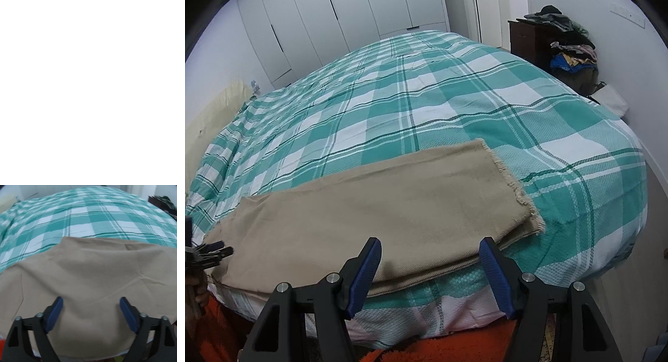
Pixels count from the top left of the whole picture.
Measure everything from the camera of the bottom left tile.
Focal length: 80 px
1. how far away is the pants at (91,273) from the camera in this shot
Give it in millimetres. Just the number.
160
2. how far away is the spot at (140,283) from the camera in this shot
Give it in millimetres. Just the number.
139
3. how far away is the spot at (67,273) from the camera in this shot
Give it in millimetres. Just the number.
163
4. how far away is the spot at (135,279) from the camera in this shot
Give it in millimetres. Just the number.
147
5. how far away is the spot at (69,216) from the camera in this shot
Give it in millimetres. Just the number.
299
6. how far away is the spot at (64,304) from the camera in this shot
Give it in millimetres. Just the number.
132
